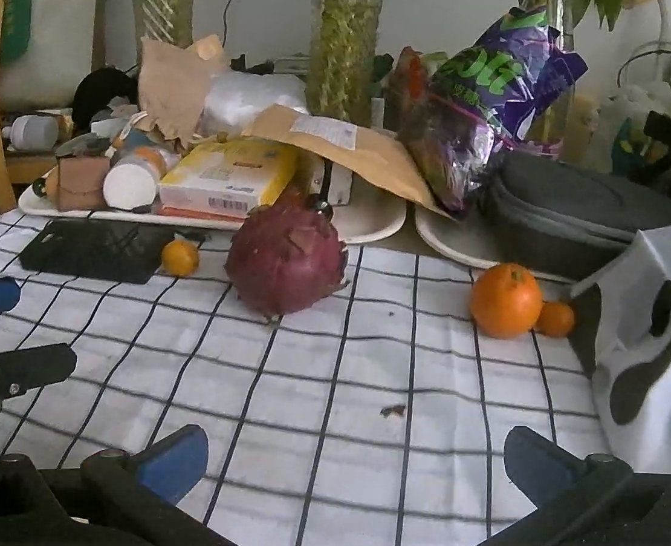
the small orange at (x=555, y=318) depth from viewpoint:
30.7 cm.
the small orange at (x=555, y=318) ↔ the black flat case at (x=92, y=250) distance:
38.5 cm.
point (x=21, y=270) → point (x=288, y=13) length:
81.6 cm.
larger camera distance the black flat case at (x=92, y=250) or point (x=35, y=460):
The black flat case at (x=92, y=250).
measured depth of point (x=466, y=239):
38.6 cm.
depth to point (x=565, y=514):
6.0 cm.
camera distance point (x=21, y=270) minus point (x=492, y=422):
9.8 cm.
